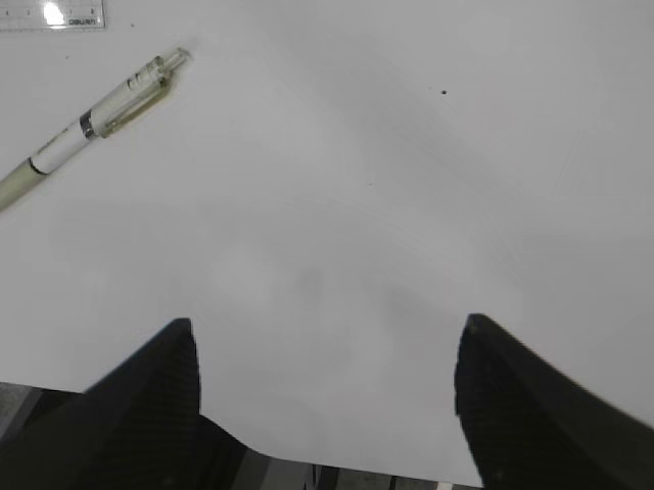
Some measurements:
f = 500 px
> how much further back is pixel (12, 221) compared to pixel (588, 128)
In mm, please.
about 36 mm
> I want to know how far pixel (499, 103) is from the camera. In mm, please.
about 236 mm
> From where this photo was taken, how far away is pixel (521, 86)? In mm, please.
about 234 mm
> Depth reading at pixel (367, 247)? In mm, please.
about 257 mm
